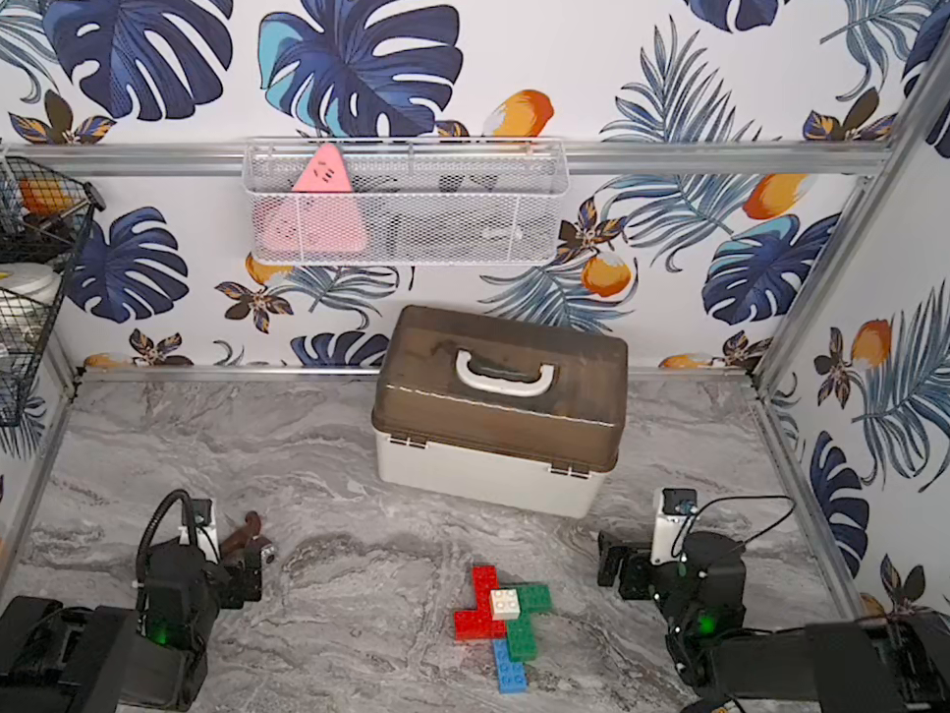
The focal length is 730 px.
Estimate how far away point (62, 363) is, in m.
1.220
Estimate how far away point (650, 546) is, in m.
0.866
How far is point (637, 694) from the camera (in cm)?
90.0
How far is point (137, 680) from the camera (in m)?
0.621
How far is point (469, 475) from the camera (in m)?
0.951
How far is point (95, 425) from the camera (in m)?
1.181
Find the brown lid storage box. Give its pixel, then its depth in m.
(470, 410), 0.918 m
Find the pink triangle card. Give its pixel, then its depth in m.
(312, 219), 0.890 m
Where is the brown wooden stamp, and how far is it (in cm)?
(249, 536), 100.6 cm
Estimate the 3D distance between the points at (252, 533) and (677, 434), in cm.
68.1
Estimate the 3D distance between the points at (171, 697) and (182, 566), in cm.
13.2
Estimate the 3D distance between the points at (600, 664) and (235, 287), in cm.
76.2
